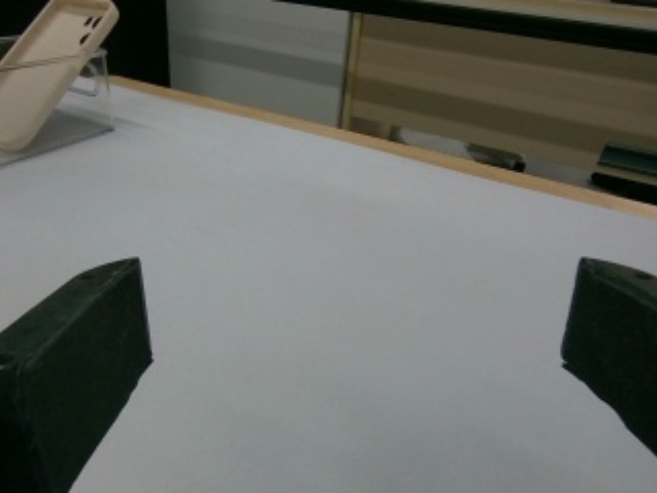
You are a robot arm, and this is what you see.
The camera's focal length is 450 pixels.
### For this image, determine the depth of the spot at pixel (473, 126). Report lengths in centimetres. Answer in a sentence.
Measured from the camera, the spot at pixel (473, 126) is 141.7 centimetres away.

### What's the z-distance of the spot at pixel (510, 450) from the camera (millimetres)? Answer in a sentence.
The camera sees the spot at pixel (510, 450) at a depth of 181 millimetres.

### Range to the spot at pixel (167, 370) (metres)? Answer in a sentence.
Looking through the camera, the spot at pixel (167, 370) is about 0.197 metres away.

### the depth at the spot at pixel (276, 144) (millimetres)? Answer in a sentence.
In camera coordinates, the spot at pixel (276, 144) has a depth of 441 millimetres.

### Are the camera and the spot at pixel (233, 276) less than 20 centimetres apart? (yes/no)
no

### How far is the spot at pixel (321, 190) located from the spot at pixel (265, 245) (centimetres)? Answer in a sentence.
In the real scene, the spot at pixel (321, 190) and the spot at pixel (265, 245) are separated by 9.5 centimetres, point to point.

